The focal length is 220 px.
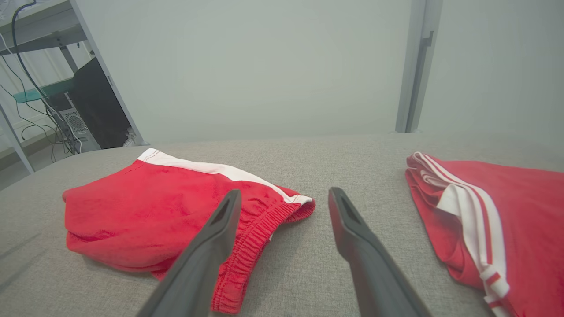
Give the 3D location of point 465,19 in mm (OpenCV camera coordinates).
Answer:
(440, -326, 490)

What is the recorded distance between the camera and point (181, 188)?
0.261 metres

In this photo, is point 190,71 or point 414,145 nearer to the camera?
point 414,145

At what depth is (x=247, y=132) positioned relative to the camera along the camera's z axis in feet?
2.490

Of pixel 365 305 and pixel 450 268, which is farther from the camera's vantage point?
pixel 450 268

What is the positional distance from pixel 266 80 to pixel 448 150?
19.71 inches

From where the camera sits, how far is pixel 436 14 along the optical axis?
0.500 m

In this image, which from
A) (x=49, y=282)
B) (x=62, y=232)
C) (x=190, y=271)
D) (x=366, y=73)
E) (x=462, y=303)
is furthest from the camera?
(x=366, y=73)

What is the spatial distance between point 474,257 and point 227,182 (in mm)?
231

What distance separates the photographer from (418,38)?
0.533 meters

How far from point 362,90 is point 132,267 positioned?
2.086ft

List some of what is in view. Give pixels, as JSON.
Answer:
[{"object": "red garment", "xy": [167, 220]}]

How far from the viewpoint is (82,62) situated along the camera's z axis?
3.979 feet

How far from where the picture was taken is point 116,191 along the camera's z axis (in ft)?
0.874

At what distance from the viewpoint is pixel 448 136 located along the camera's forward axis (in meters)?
0.357

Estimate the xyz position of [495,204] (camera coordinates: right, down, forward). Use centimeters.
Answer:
(16.5, 3.7, 16.0)

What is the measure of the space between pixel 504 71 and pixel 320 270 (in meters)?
0.707

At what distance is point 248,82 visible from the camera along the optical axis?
0.668 metres
